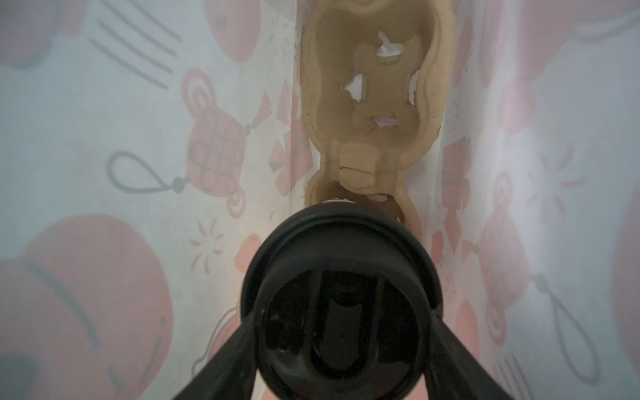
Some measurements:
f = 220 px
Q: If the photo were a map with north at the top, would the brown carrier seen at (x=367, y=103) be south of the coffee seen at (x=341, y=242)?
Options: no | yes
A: no
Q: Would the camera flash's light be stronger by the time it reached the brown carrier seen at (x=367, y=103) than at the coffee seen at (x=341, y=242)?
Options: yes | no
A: no
